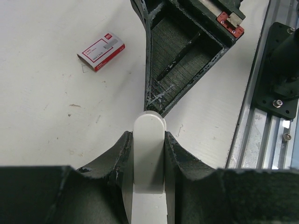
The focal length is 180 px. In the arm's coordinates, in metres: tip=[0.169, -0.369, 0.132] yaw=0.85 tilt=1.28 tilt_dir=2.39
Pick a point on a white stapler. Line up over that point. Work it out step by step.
White stapler: pixel (149, 163)
Where the gripper would land: (149, 135)
Offset right in the image ≈ -0.001 m
Offset up in the image ≈ -0.023 m
Image right, in the arm's axes = (cos(yaw), sin(yaw)) = (cos(0.85), sin(0.85)) = (0.660, 0.751)
Image up, in the arm's axes = (-sin(yaw), cos(yaw)) = (-0.751, 0.660)
Move = offset right * image right + offset up * image up = -0.001 * (0.660, 0.751) + (-0.023) * (-0.751, 0.660) = (0.017, -0.016) m
Goal = tip + move = (0.169, -0.369) + (0.017, -0.016) = (0.186, -0.385) m
Length of the move = sqrt(0.017^2 + (-0.016)^2) = 0.023 m
Lined up to begin with (within 0.02 m)? 0.023 >= 0.02, so no
